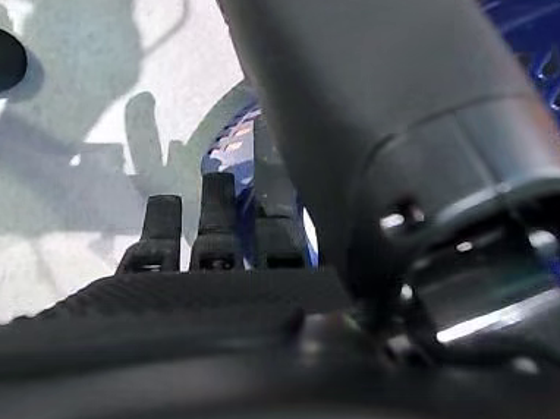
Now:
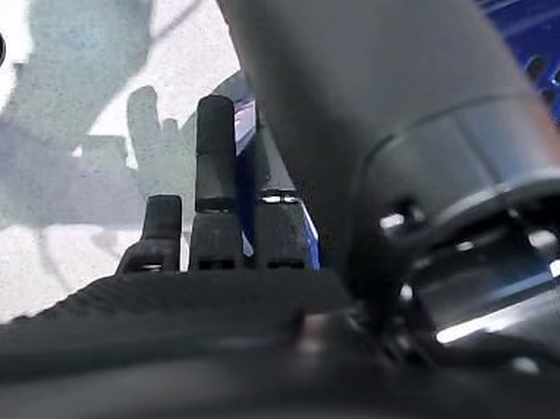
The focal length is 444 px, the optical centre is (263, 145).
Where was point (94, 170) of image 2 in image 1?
[115, 170]
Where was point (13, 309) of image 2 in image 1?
[43, 306]
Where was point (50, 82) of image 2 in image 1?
[71, 87]
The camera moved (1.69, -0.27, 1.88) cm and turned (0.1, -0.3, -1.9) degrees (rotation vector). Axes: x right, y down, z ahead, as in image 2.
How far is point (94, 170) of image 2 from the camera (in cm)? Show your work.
Same point in image 1: (115, 170)
Lens distortion: small
Corrected for the turn = (115, 170) rotated by (-0.1, 0.3, 1.9) degrees = (117, 166)
Disparity in x = 117 - 94 = 23 px
Pixels from centre = 117 - 263 = -146 px
Depth = (focal length × move right - pixels from centre × move ahead) / disparity = (444 × 1.69 - (-146) × 1.88) / 23 = (750.36 - (-274.48)) / 23 = 1024.84 / 23 = 44.6 cm
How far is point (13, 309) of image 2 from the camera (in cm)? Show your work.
Same point in image 1: (43, 306)
Lens distortion: small
Corrected for the turn = (43, 306) rotated by (-0.1, 0.3, 1.9) degrees = (41, 299)
Disparity in x = 41 - 13 = 28 px
Pixels from centre = 41 - 263 = -222 px
Depth = (focal length × move right - pixels from centre × move ahead) / disparity = (444 × 1.69 - (-222) × 1.88) / 28 = (750.36 - (-417.36)) / 28 = 1167.72 / 28 = 41.7 cm
